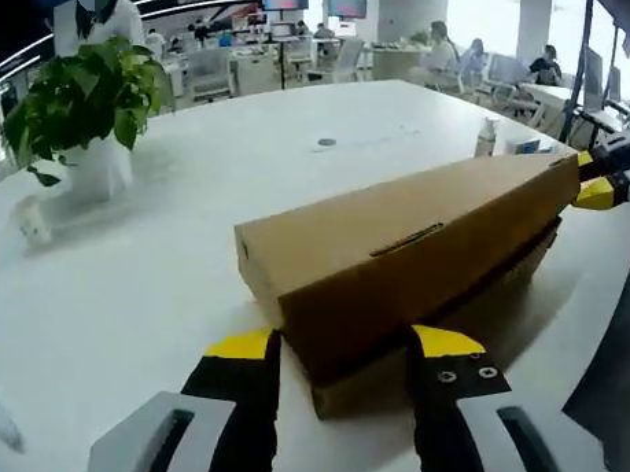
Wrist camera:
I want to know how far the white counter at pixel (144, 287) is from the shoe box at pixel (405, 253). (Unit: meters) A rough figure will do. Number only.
0.32
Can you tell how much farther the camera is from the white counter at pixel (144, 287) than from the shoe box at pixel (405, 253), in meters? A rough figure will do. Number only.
0.19
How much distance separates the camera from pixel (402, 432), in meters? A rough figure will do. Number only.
0.18
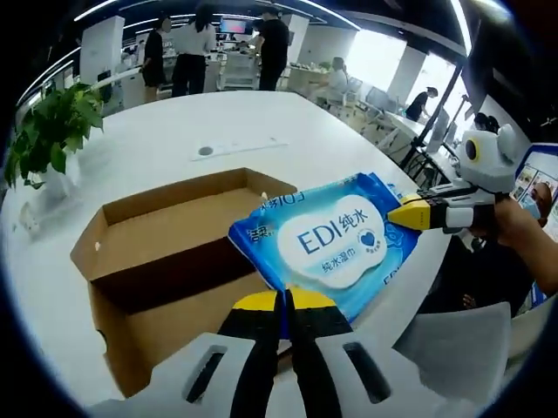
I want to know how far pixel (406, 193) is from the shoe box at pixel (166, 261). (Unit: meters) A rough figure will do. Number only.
0.68
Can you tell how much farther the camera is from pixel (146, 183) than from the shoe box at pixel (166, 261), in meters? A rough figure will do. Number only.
0.16
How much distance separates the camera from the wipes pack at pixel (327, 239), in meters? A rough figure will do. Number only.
0.14
